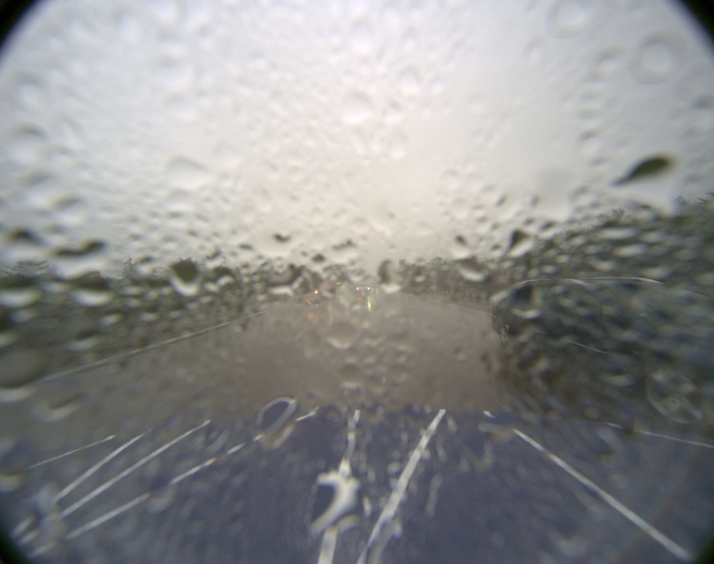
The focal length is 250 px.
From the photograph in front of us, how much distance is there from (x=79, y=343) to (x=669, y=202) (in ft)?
160

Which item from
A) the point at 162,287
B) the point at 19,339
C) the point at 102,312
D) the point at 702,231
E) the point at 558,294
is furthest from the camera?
the point at 162,287

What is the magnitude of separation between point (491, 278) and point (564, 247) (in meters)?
19.6

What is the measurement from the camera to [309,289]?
155 feet

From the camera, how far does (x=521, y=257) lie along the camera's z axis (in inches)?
1796

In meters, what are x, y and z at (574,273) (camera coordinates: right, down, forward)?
(28.39, -1.53, 32.92)

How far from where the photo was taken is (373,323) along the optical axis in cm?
946

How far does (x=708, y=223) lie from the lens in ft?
67.6

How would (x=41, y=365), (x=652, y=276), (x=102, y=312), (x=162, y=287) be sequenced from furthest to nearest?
(x=162, y=287) > (x=652, y=276) > (x=102, y=312) > (x=41, y=365)

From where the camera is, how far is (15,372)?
5.58 metres

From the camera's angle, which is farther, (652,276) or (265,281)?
(265,281)

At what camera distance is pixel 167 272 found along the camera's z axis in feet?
105

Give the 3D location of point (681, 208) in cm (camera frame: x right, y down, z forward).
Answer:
(3560, -836, 2766)

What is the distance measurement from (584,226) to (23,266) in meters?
69.9

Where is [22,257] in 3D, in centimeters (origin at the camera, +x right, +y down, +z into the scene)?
(-4008, -329, 2991)

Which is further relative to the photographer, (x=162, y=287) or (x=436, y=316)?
(x=162, y=287)

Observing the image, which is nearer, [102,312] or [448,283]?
[102,312]

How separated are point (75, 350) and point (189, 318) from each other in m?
6.14

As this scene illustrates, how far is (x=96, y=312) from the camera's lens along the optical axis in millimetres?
9159

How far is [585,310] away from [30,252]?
5094 centimetres

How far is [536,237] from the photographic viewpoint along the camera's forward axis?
44.0 meters

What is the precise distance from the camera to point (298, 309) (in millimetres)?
15971

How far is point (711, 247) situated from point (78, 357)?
3812cm
